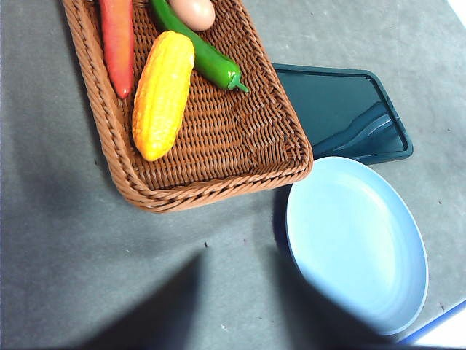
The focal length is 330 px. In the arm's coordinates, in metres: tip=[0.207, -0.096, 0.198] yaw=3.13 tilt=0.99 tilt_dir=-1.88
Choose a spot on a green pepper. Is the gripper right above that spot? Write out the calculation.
Green pepper: pixel (205, 55)
Going straight down, the gripper lands at: (148, 326)
Error right in the picture ≈ 0.014 m
Error up in the picture ≈ 0.268 m
Picture right, in the arm's axes = (cos(yaw), sin(yaw)) = (cos(3.13), sin(3.13)) = (-1.000, 0.012)
Picture up, in the arm's axes = (-sin(yaw), cos(yaw)) = (-0.012, -1.000)
Move = error right × picture right + error up × picture up = 0.014 × (-1.000, 0.012) + 0.268 × (-0.012, -1.000) = (-0.017, -0.268) m
New position = tip + move = (0.207, -0.096) + (-0.017, -0.268) = (0.190, -0.364) m
Distance to move = √((-0.017)² + (-0.268)²) = 0.269 m
Lined up (within 0.02 m)? 0.269 ≥ 0.02, so no
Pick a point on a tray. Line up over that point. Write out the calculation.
Tray: pixel (338, 109)
Going straight down, the gripper lands at: (148, 326)
Error right in the picture ≈ 0.234 m
Error up in the picture ≈ 0.305 m
Picture right, in the arm's axes = (cos(yaw), sin(yaw)) = (cos(3.13), sin(3.13)) = (-1.000, 0.012)
Picture up, in the arm's axes = (-sin(yaw), cos(yaw)) = (-0.012, -1.000)
Move = error right × picture right + error up × picture up = 0.234 × (-1.000, 0.012) + 0.305 × (-0.012, -1.000) = (-0.238, -0.302) m
New position = tip + move = (0.207, -0.096) + (-0.238, -0.302) = (-0.031, -0.398) m
Distance to move = √((-0.238)² + (-0.302)²) = 0.385 m
Lined up to begin with (within 0.02 m)? 0.385 ≥ 0.02, so no
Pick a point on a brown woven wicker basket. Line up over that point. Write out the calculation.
Brown woven wicker basket: pixel (240, 149)
Going straight down, the gripper lands at: (148, 326)
Error right in the picture ≈ 0.072 m
Error up in the picture ≈ 0.180 m
Picture right, in the arm's axes = (cos(yaw), sin(yaw)) = (cos(3.13), sin(3.13)) = (-1.000, 0.012)
Picture up, in the arm's axes = (-sin(yaw), cos(yaw)) = (-0.012, -1.000)
Move = error right × picture right + error up × picture up = 0.072 × (-1.000, 0.012) + 0.180 × (-0.012, -1.000) = (-0.074, -0.179) m
New position = tip + move = (0.207, -0.096) + (-0.074, -0.179) = (0.133, -0.275) m
Distance to move = √((-0.074)² + (-0.179)²) = 0.194 m
Lined up to begin with (within 0.02 m)? 0.194 ≥ 0.02, so no
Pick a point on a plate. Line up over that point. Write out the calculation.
Plate: pixel (354, 241)
Going straight down, the gripper lands at: (148, 326)
Error right in the picture ≈ 0.231 m
Error up in the picture ≈ 0.105 m
Picture right, in the arm's axes = (cos(yaw), sin(yaw)) = (cos(3.13), sin(3.13)) = (-1.000, 0.012)
Picture up, in the arm's axes = (-sin(yaw), cos(yaw)) = (-0.012, -1.000)
Move = error right × picture right + error up × picture up = 0.231 × (-1.000, 0.012) + 0.105 × (-0.012, -1.000) = (-0.232, -0.102) m
New position = tip + move = (0.207, -0.096) + (-0.232, -0.102) = (-0.025, -0.198) m
Distance to move = √((-0.232)² + (-0.102)²) = 0.253 m
Lined up to begin with (within 0.02 m)? 0.253 ≥ 0.02, so no
